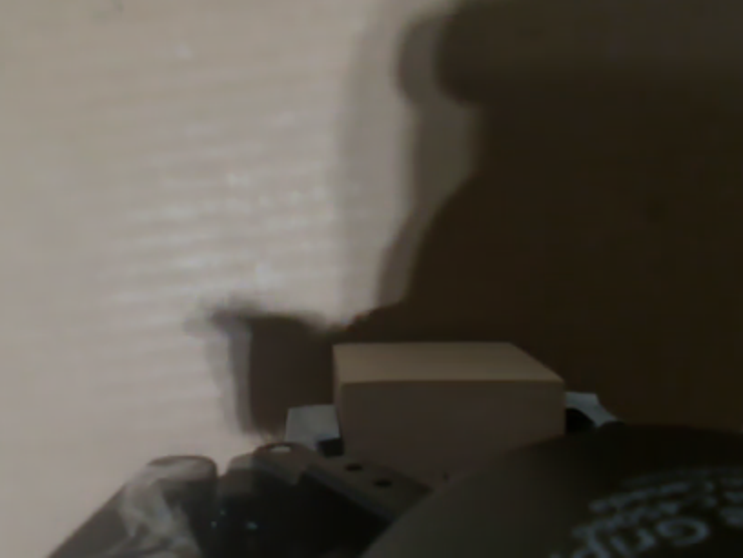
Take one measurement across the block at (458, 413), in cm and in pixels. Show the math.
True size ≈ 4.5 cm
Edge pixels: (337, 413), (563, 413)
Apparent size = 563 - 337 = 226 px
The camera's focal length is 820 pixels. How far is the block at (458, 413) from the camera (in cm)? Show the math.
Depth = focal length * true size / apparent size = 820 * 4.5 / 226 = 16.3 cm
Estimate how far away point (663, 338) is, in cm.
24.1
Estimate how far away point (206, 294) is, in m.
0.244
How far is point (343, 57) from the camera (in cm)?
23.7
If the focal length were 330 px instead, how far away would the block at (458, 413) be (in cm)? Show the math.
Depth = focal length * true size / apparent size = 330 * 4.5 / 226 = 6.6 cm
